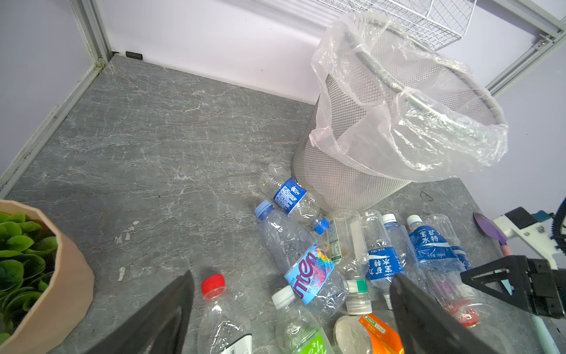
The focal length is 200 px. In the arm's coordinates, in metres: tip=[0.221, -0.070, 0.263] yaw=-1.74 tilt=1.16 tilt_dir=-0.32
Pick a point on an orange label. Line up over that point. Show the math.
Orange label: pixel (378, 328)
Spot straight below the gripper: (229, 322)
Error right in the picture ≈ 0.225 m
Error up in the picture ≈ -0.006 m
Picture right, in the arm's axes = (cos(yaw), sin(yaw)) = (cos(-1.74), sin(-1.74)) = (-0.168, -0.986)
Picture up, in the arm's axes = (-sin(yaw), cos(yaw)) = (0.986, -0.168)
Move = error right · picture right + error up · picture up = 0.225 · (-0.168, -0.986) + (-0.006) · (0.986, -0.168) = (-0.044, -0.221) m
New position = tip + move = (0.221, -0.070) + (-0.044, -0.221) = (0.177, -0.291) m
Distance to move = √((-0.044)² + (-0.221)²) = 0.225 m
Already lined up (within 0.02 m)? 0.225 ≥ 0.02, so no
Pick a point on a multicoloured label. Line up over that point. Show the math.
Multicoloured label: pixel (307, 275)
Spot straight below the gripper: (229, 322)
Error right in the picture ≈ 0.107 m
Error up in the picture ≈ 0.055 m
Picture right, in the arm's axes = (cos(yaw), sin(yaw)) = (cos(-1.74), sin(-1.74)) = (-0.168, -0.986)
Picture up, in the arm's axes = (-sin(yaw), cos(yaw)) = (0.986, -0.168)
Move = error right · picture right + error up · picture up = 0.107 · (-0.168, -0.986) + 0.055 · (0.986, -0.168) = (0.036, -0.115) m
New position = tip + move = (0.221, -0.070) + (0.036, -0.115) = (0.257, -0.185) m
Distance to move = √(0.036² + (-0.115)²) = 0.121 m
Already lined up (within 0.02 m)? 0.121 ≥ 0.02, so no
